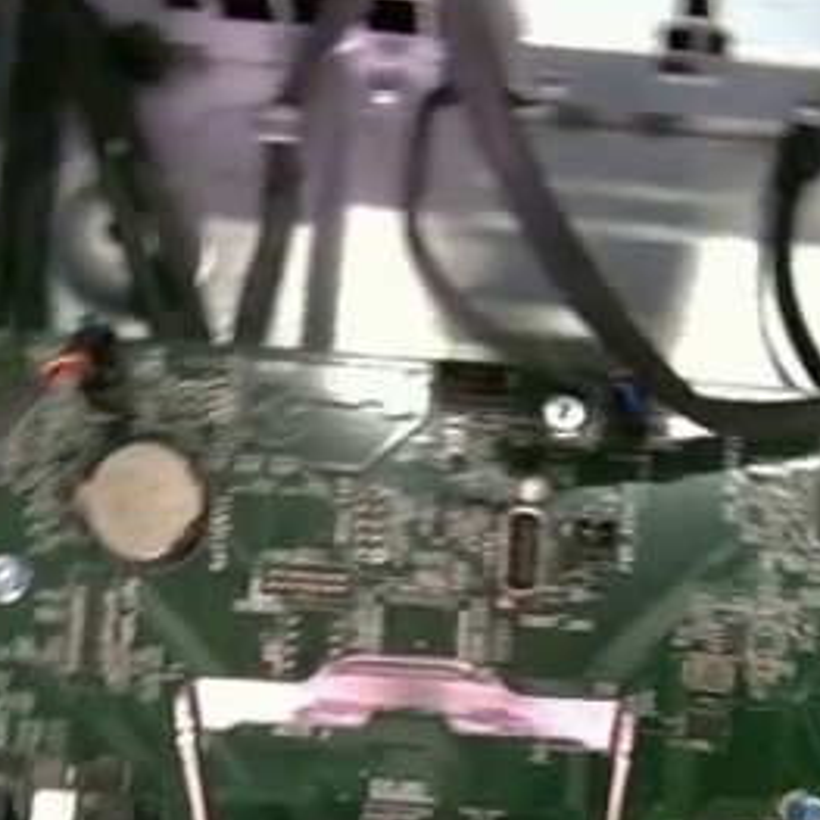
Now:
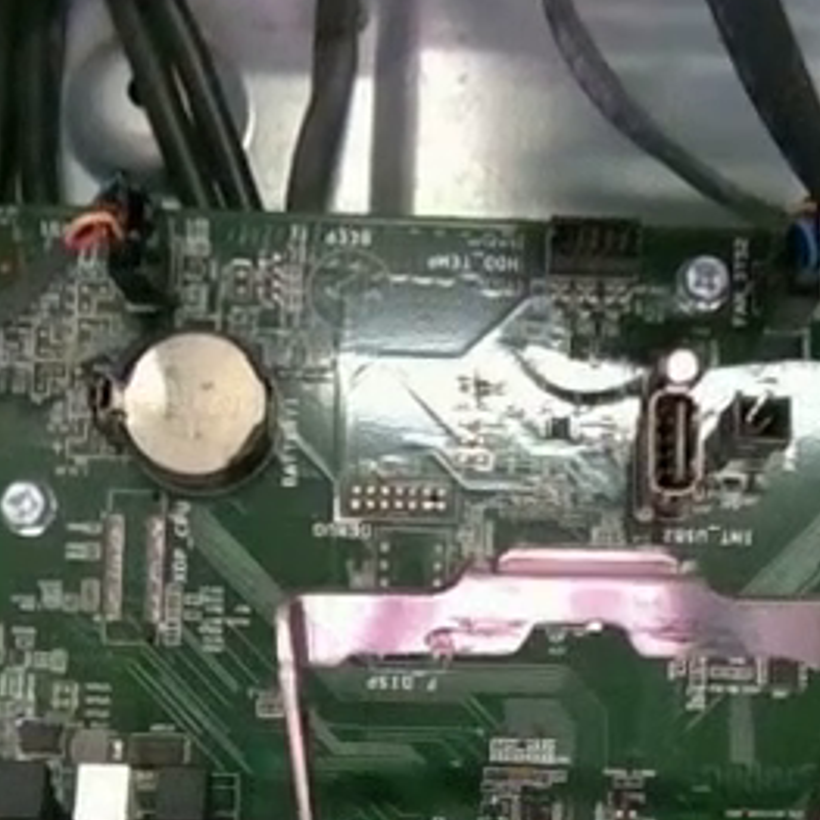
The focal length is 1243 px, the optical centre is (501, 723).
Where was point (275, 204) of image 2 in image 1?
[224, 328]
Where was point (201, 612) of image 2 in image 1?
[143, 667]
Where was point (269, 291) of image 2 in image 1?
[210, 408]
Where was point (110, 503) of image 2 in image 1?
[73, 577]
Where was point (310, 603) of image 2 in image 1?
[203, 686]
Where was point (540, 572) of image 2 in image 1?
[373, 671]
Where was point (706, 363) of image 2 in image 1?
[559, 484]
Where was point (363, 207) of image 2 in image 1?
[293, 335]
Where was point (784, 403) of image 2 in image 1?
[616, 523]
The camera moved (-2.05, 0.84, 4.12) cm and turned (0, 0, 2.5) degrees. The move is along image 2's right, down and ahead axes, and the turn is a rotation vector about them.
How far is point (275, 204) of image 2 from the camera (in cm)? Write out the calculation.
In image 1: (224, 328)
Lens distortion: small
Corrected for the turn = (224, 328) rotated by (0, 0, -2.5) degrees = (207, 340)
Shift in y = 340 - 204 = 136 px
Pixels from centre = 340 - 723 = -383 px
Depth = (focal length × move down - pixels from centre × move ahead) / shift = (1243 × 0.84 - (-383) × 4.12) / 136 = (1044.12 - (-1577.96)) / 136 = 2622.08 / 136 = 19.3 cm
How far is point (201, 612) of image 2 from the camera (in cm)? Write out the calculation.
In image 1: (143, 667)
Lens distortion: small
Corrected for the turn = (143, 667) rotated by (0, 0, -2.5) degrees = (141, 683)
Shift in y = 683 - 612 = 71 px
Pixels from centre = 683 - 723 = -40 px
Depth = (focal length × move down - pixels from centre × move ahead) / shift = (1243 × 0.84 - (-40) × 4.12) / 71 = (1044.12 - (-164.8)) / 71 = 1208.92 / 71 = 17.0 cm
